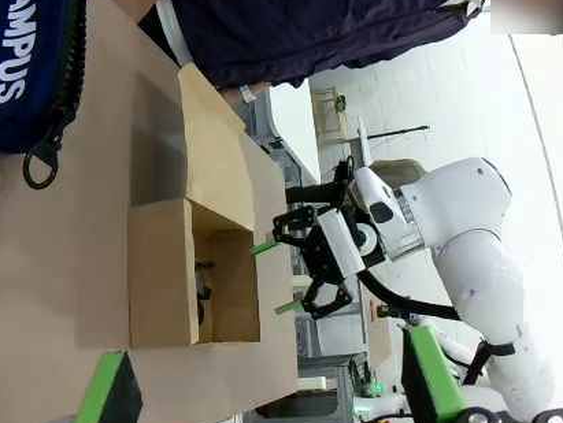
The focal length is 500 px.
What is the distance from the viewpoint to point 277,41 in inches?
32.87

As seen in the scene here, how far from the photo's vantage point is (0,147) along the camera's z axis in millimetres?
396

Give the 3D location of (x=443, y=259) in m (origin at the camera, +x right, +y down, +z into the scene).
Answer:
(0.209, 0.062, 0.617)

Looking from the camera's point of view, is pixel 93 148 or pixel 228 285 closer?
pixel 93 148

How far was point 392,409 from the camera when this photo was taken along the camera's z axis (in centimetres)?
281.5

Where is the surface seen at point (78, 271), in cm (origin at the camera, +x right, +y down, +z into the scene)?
(-22.1, 6.6, 50.9)

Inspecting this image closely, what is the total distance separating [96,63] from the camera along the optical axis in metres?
0.586

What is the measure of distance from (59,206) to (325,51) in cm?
58.8

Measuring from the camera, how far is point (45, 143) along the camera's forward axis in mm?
387

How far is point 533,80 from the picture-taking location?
4248mm

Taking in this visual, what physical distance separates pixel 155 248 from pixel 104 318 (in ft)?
0.354

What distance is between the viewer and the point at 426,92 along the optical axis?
462.5 centimetres

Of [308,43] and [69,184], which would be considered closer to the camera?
[69,184]

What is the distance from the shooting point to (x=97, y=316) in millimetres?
527

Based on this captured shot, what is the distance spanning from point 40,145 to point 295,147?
1.185 meters

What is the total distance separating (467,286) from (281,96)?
3.261 ft

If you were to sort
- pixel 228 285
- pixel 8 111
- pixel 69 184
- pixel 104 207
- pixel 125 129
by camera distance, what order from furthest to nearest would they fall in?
pixel 228 285 → pixel 125 129 → pixel 104 207 → pixel 69 184 → pixel 8 111

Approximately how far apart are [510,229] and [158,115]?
13.226 ft

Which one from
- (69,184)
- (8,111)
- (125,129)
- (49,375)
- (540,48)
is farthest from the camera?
(540,48)

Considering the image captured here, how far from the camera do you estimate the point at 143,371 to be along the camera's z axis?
0.589 metres

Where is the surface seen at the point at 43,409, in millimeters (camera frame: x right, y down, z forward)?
(-229, 193, 415)

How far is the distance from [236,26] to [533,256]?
395.4 cm

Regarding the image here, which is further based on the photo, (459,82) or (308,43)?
(459,82)
